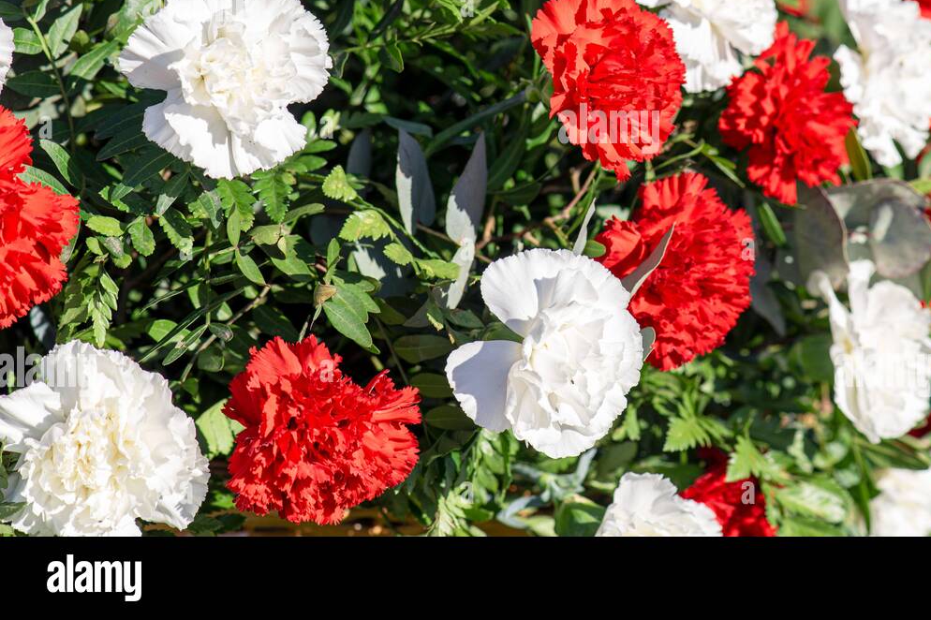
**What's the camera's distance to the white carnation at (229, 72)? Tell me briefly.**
About 56.2 centimeters from the camera.

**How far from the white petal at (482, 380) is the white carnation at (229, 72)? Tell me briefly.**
Estimated: 12.9 centimeters.

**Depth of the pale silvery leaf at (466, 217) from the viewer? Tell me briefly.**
About 62.3 centimeters.

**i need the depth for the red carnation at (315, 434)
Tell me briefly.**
The red carnation at (315, 434) sits about 56.7 centimeters away.

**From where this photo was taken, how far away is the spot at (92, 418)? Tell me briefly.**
57.4 centimeters.

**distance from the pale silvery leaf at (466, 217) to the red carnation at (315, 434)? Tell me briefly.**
About 9.9 centimeters.

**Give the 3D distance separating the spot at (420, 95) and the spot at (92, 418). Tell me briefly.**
Best guess: 19.8 centimeters.

